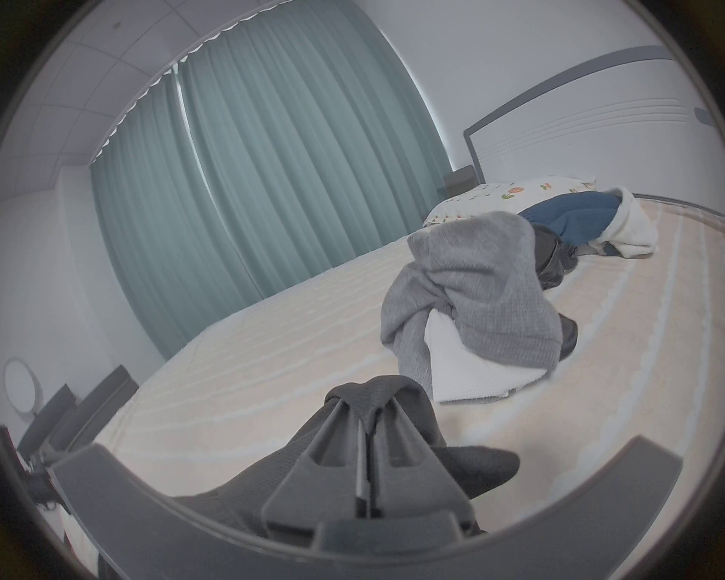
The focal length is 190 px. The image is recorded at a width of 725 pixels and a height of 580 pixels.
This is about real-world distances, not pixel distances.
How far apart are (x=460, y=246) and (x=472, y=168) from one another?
3.934 ft

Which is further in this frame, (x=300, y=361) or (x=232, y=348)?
(x=232, y=348)

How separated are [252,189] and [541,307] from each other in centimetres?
155.1

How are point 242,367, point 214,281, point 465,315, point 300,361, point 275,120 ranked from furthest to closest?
point 214,281
point 275,120
point 242,367
point 300,361
point 465,315

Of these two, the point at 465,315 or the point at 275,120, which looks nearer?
the point at 465,315

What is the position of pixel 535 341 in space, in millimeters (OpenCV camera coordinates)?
(124, 36, 108)

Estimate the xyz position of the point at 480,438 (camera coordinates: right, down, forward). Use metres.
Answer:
(0.091, 0.113, 0.113)

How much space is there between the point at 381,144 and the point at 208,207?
4.360 feet

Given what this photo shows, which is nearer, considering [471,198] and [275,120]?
[471,198]

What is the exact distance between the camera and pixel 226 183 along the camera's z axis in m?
1.121

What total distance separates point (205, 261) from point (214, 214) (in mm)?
373

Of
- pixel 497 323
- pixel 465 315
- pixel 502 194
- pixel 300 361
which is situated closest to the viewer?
pixel 497 323

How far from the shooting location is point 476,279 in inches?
6.36

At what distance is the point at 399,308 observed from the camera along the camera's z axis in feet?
0.795

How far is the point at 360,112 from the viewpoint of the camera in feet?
3.467

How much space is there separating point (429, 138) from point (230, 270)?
177.5 centimetres

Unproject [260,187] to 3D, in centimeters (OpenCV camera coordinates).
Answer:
(-69.8, -71.0, 116.2)

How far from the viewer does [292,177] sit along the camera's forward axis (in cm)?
116.4

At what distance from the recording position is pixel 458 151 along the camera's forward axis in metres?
1.040

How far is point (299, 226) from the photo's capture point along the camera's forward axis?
50.31 inches

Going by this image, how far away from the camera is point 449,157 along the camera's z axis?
46.03 inches

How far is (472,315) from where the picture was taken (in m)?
0.138

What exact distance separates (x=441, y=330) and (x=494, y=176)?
1122 mm
